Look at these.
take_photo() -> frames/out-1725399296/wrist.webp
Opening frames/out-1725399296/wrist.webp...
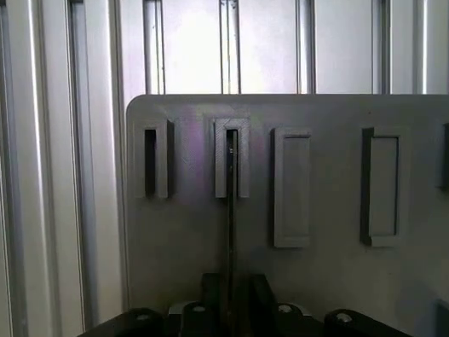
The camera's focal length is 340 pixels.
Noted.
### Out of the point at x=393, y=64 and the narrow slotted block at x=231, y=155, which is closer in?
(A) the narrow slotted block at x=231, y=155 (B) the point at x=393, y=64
A

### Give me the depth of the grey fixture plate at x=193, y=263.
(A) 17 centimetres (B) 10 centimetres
A

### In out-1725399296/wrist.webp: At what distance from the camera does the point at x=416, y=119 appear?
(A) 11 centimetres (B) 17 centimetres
B

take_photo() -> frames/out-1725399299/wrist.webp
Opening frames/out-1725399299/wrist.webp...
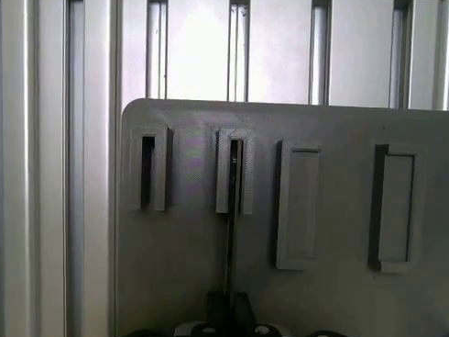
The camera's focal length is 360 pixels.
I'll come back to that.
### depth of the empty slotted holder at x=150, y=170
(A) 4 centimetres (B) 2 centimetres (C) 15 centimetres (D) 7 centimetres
C

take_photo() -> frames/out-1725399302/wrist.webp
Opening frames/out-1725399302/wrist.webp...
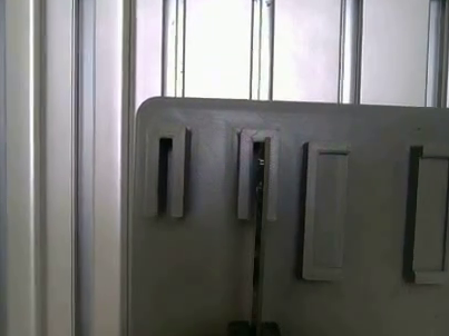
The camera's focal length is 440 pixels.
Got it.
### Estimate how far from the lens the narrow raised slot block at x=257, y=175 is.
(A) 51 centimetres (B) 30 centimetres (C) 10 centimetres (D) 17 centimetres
D

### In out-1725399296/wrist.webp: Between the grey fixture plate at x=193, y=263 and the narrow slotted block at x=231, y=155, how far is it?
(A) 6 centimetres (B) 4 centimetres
A

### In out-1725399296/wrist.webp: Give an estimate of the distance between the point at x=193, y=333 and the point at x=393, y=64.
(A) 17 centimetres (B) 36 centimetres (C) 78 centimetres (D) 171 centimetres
A

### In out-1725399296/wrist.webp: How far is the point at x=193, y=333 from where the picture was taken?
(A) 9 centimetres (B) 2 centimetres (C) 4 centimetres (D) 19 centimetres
A

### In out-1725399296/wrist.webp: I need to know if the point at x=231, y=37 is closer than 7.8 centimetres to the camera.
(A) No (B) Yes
A

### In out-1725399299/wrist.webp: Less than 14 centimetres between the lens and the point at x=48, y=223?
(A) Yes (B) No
B

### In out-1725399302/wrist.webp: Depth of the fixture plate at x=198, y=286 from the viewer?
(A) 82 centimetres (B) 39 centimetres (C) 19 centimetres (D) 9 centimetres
C

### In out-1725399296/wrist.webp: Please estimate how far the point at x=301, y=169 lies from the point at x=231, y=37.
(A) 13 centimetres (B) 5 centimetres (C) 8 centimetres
C

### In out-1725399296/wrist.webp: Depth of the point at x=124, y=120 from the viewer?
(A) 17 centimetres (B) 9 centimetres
A

